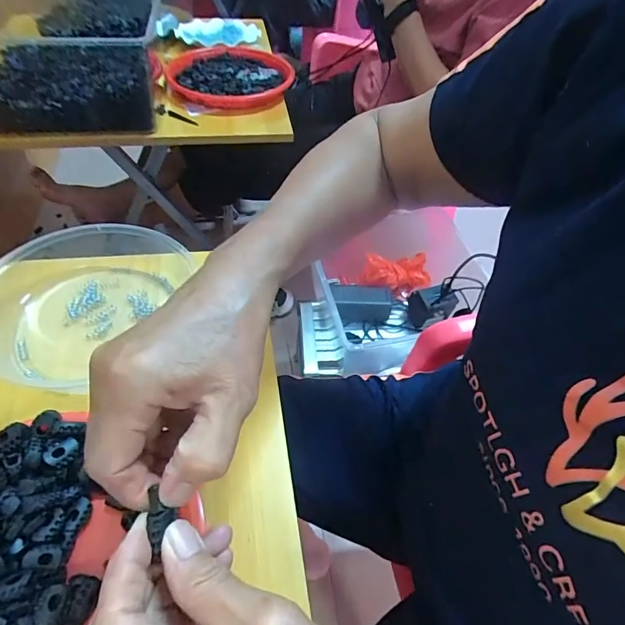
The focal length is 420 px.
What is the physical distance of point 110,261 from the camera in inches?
17.95

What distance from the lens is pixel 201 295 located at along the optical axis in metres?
0.210

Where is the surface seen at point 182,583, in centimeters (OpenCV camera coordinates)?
(-5.4, 11.2, 17.5)

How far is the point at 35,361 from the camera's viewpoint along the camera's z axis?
14.51 inches

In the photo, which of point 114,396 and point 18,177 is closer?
point 114,396

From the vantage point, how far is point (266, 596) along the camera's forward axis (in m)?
0.167

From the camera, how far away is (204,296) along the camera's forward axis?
0.210 metres

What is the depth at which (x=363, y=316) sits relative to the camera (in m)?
0.836

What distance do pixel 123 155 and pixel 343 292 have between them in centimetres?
53.8

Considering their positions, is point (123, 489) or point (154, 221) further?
point (154, 221)

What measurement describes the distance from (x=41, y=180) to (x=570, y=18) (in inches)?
45.60

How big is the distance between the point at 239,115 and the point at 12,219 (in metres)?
0.914

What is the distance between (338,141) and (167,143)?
0.487 m

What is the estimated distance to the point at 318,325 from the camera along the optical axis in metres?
0.838

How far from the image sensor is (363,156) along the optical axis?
33.1 centimetres

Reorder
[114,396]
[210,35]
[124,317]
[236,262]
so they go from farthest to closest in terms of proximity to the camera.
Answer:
[210,35]
[124,317]
[236,262]
[114,396]

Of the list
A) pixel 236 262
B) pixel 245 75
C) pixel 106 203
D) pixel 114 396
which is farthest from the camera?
pixel 106 203

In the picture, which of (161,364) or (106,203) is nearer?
(161,364)

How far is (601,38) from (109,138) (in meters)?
0.704

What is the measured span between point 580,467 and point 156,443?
208mm

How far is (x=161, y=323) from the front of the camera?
0.650 ft

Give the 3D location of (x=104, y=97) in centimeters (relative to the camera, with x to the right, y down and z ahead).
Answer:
(-32.2, -33.3, 65.7)

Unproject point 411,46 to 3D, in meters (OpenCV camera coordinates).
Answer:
(0.176, -0.471, 0.753)
